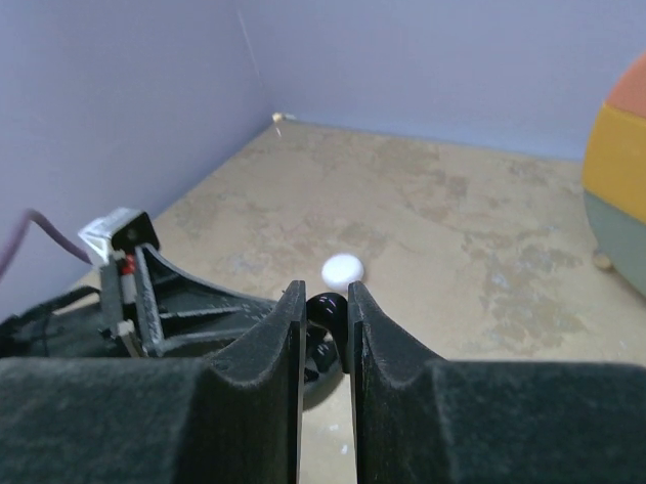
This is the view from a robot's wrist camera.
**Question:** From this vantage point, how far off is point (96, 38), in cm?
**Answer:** 58.1 centimetres.

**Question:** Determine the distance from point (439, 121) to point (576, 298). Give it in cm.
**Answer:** 37.2 centimetres.

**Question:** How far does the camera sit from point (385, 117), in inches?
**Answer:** 28.1 inches.

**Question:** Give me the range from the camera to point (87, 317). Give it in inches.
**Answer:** 9.0 inches.

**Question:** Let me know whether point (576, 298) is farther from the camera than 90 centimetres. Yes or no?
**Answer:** No.

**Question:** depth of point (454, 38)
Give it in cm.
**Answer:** 55.6 centimetres.

